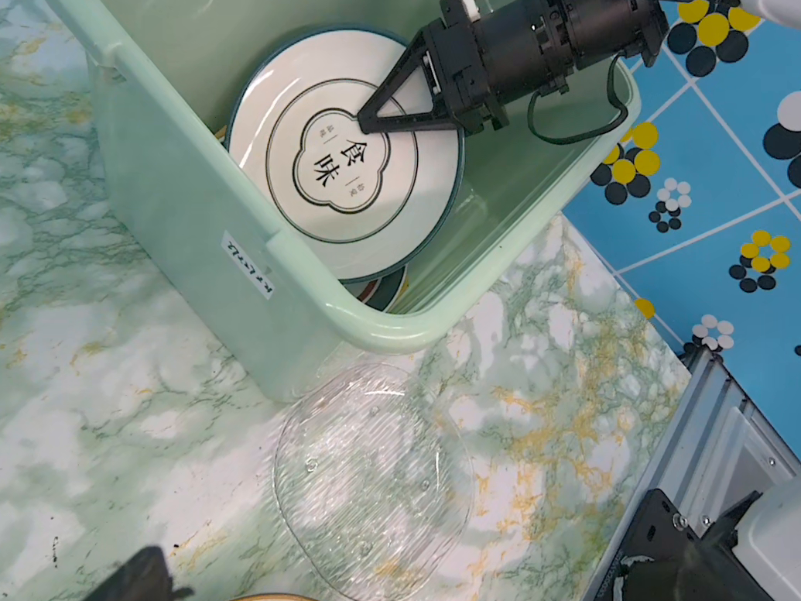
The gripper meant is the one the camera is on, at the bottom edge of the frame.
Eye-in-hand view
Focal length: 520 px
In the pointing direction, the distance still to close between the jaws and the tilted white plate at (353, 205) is 31 centimetres.
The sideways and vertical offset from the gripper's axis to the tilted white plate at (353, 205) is 5 centimetres left and 4 centimetres down.
